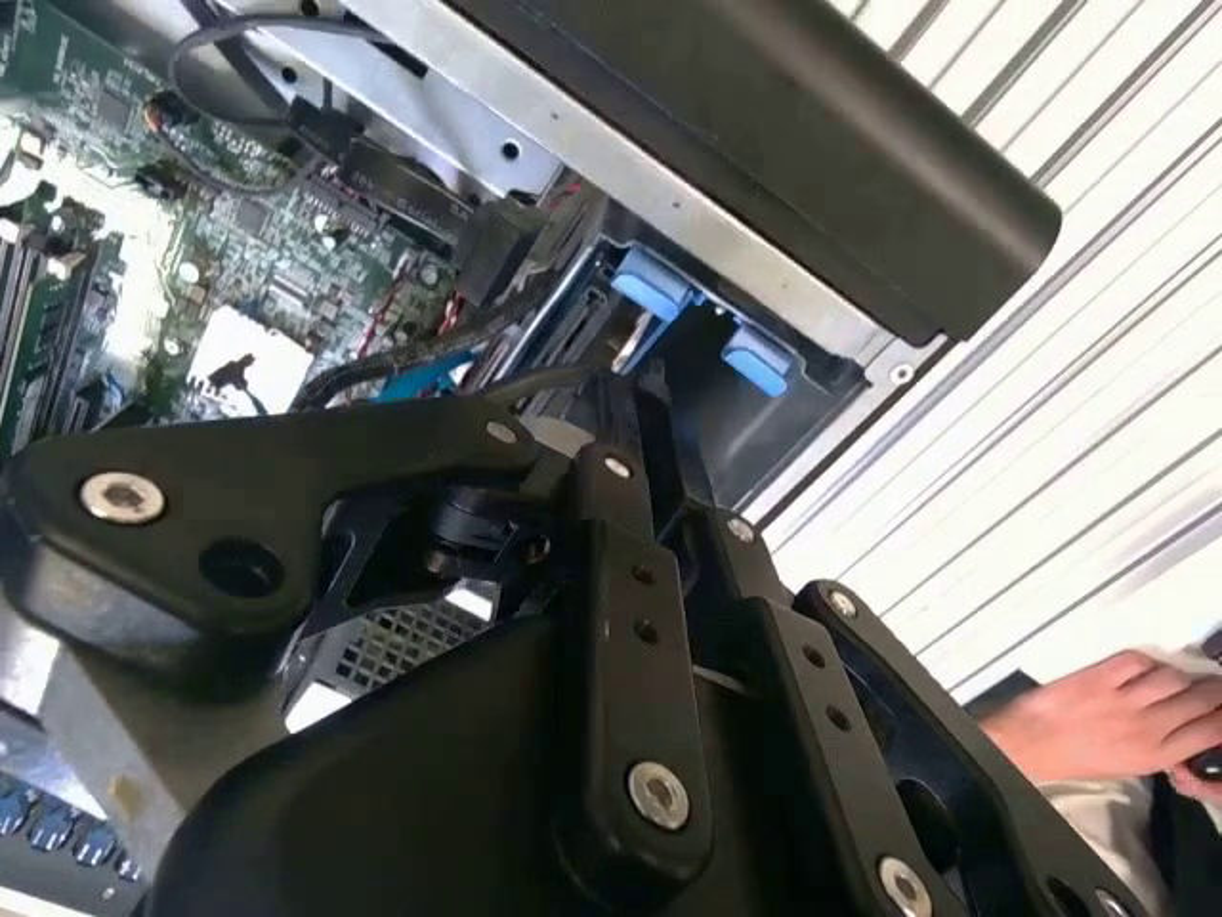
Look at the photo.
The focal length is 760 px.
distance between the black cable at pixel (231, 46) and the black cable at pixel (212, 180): 5cm
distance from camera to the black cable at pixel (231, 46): 28cm
